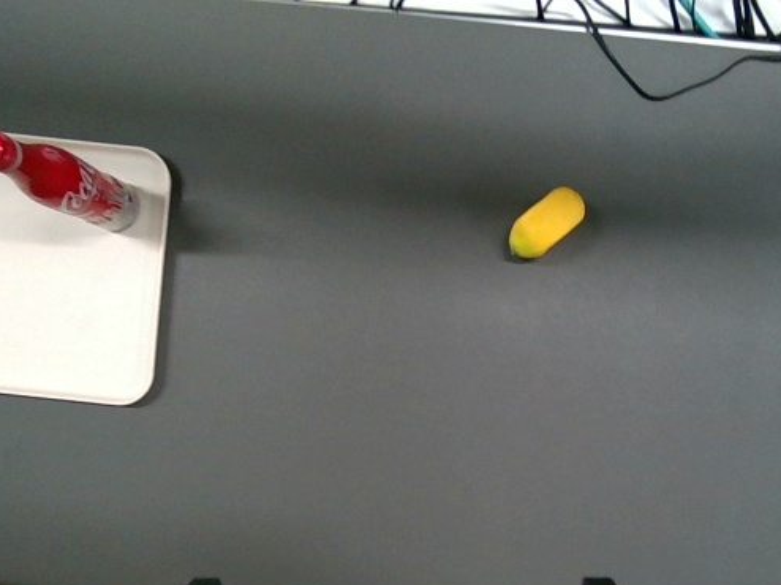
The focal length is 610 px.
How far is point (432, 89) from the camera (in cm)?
63.3
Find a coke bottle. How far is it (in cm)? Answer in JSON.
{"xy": [57, 174], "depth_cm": 50.6}
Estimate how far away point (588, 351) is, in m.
0.646
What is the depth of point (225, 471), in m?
0.644
